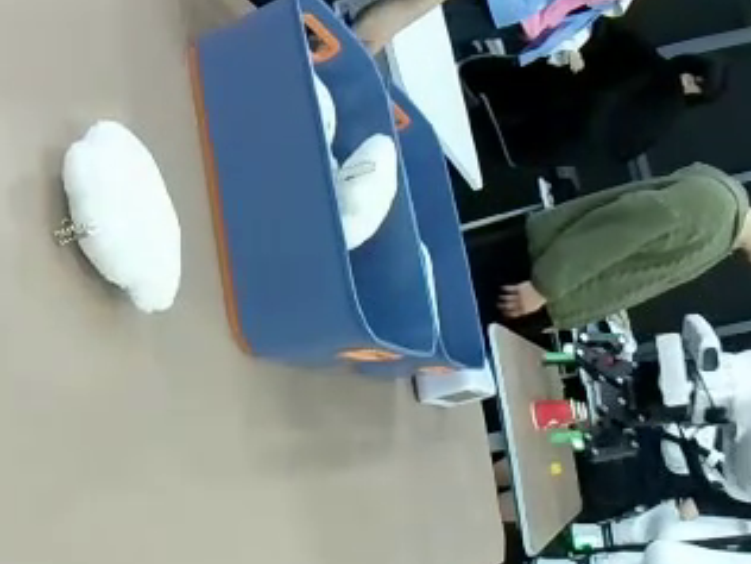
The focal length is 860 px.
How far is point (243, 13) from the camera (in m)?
0.772
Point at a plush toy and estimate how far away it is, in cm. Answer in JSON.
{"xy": [124, 227], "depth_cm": 44.7}
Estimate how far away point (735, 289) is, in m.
4.176
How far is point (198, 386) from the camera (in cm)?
58.2
